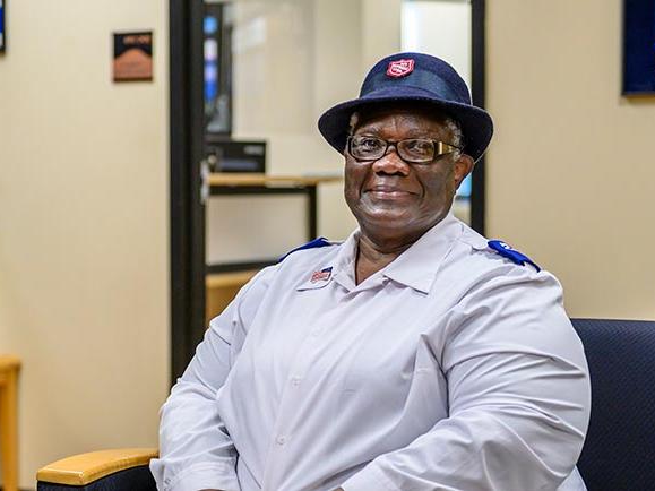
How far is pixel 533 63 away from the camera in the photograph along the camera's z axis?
3252mm

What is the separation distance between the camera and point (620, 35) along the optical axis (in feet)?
10.4

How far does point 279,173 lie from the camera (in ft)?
22.8

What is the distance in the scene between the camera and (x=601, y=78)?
10.4ft

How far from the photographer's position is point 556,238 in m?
3.25

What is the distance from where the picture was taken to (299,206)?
612 cm

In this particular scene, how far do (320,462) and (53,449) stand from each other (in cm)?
243

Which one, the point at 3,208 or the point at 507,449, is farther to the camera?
the point at 3,208

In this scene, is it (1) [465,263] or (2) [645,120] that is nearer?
(1) [465,263]

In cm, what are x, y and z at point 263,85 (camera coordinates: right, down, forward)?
(-39, -97, 696)

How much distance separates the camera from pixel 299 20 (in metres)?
6.93

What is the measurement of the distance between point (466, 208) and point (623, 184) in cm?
498

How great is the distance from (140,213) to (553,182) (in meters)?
1.39

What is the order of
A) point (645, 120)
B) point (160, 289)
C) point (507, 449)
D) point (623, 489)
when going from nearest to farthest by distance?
point (507, 449), point (623, 489), point (645, 120), point (160, 289)

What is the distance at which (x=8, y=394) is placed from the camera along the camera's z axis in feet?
13.0

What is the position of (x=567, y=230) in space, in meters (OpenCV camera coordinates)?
(0.68, -0.04, 3.24)

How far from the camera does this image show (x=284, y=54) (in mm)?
6942

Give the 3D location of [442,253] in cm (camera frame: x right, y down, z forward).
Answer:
(19, 1, 189)

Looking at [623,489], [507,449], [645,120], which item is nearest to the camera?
[507,449]

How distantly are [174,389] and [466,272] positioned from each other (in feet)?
2.01

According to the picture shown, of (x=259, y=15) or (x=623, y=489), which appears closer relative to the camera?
(x=623, y=489)

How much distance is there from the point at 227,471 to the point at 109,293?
206cm

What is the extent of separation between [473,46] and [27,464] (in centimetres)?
211
